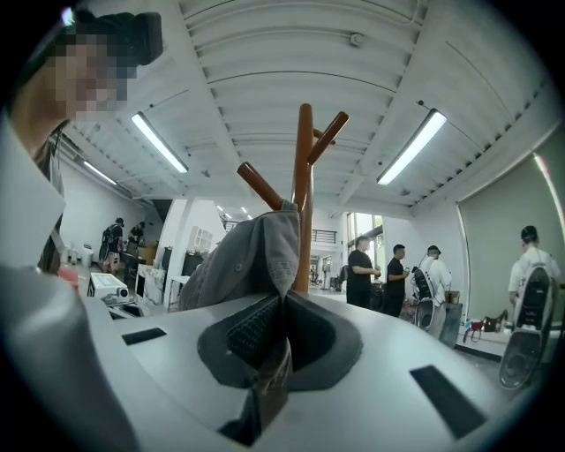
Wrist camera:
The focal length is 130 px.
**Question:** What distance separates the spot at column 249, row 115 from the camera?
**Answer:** 1.28 metres

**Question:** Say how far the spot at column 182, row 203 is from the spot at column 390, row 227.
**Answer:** 6.14 metres

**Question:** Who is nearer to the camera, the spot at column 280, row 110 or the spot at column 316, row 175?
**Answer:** The spot at column 280, row 110

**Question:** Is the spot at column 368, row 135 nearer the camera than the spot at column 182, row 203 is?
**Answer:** Yes

